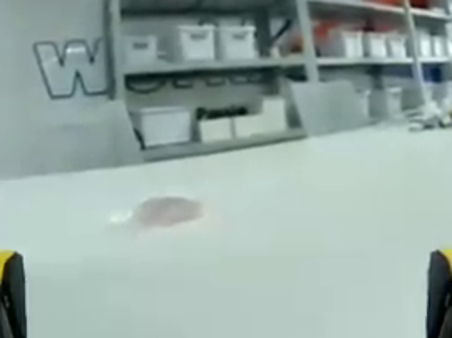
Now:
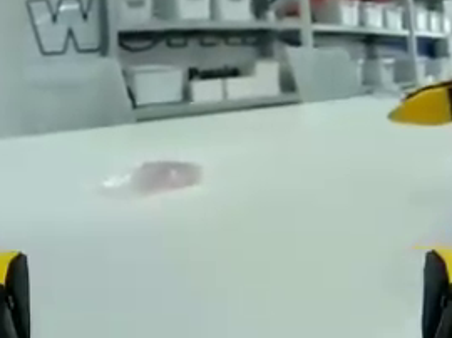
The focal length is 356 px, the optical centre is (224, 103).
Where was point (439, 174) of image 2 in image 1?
[434, 197]
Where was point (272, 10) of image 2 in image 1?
[275, 47]
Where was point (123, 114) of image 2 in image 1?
[131, 155]
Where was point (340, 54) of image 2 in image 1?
[346, 87]
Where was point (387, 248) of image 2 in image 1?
[374, 270]
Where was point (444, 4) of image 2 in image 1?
[446, 27]
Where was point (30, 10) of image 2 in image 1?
[38, 54]
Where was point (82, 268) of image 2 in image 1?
[83, 294]
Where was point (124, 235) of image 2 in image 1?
[125, 265]
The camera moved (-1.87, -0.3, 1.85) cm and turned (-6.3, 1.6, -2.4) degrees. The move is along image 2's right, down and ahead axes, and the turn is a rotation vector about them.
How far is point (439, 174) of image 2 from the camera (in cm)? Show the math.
In image 1: (434, 197)
Lens distortion: too large to triangulate
Estimated depth ~ 36.9 cm
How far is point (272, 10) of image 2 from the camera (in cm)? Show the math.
In image 1: (275, 47)
Lens distortion: small
With the camera's turn undone = (275, 47) rotated by (6.3, -1.6, 2.4) degrees = (269, 8)
Disparity in x = 269 - 272 = -3 px, too small to triangulate
Estimated depth ~ 336.0 cm
